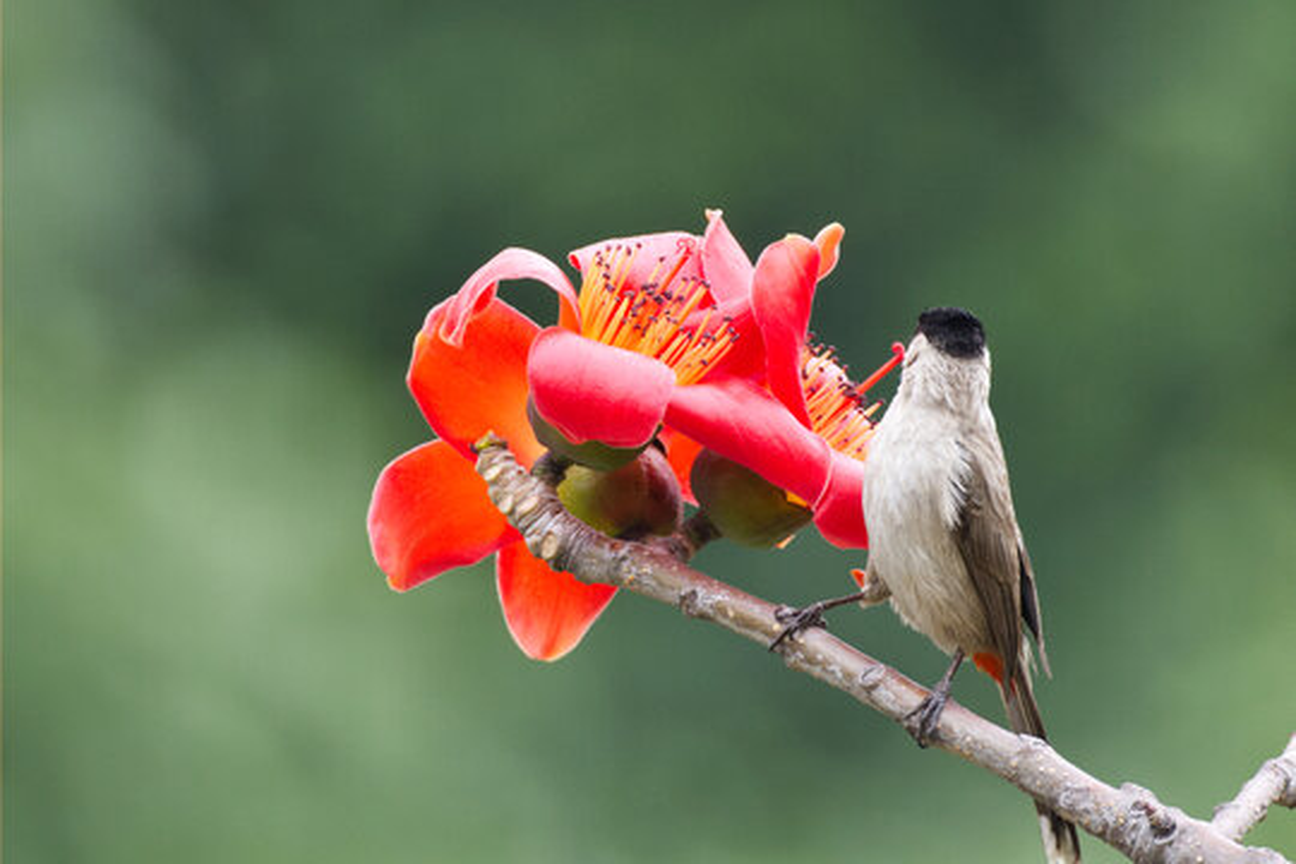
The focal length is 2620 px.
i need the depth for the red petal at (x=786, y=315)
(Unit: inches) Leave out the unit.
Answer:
31.6
